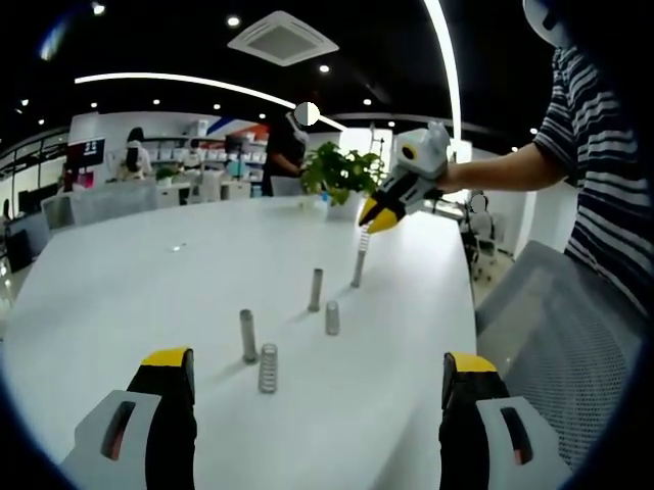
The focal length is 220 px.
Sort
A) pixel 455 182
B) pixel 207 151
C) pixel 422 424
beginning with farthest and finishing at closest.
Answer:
pixel 207 151 → pixel 455 182 → pixel 422 424

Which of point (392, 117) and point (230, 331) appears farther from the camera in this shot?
point (392, 117)

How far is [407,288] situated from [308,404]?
280mm

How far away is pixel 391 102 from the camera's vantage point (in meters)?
3.530

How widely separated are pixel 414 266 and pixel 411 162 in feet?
0.852

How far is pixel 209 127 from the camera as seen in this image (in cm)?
376.2

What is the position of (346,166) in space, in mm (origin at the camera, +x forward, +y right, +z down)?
(822, 99, -348)

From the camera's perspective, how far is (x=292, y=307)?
0.281 m

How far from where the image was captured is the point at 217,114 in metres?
3.747

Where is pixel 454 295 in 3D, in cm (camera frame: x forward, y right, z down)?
(35.0, 25.0, 8.1)

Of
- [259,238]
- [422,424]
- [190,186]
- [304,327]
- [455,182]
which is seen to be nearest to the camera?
[422,424]

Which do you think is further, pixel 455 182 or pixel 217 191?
pixel 217 191

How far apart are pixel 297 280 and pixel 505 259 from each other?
5119mm

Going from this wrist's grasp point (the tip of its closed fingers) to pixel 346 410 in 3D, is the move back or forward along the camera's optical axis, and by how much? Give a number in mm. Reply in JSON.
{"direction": "forward", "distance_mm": 29}

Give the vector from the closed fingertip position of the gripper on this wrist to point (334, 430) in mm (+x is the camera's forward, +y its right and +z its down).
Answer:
(10, 6, 79)

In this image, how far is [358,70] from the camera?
8.509 feet

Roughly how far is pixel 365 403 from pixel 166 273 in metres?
0.362

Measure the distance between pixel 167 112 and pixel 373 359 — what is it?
521.4 centimetres

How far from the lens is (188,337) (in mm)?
193

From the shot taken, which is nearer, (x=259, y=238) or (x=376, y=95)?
(x=259, y=238)

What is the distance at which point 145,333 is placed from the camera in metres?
0.175

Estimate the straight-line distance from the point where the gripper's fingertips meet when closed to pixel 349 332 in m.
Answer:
0.139

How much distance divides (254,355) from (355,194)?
77.8 cm

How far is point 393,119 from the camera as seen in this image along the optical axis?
4207mm

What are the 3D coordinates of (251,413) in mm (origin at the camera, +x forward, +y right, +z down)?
(130, -56, 128)

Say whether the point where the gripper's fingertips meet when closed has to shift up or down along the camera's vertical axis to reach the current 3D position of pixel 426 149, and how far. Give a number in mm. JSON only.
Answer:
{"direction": "up", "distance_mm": 201}

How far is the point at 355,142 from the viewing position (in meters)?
4.911
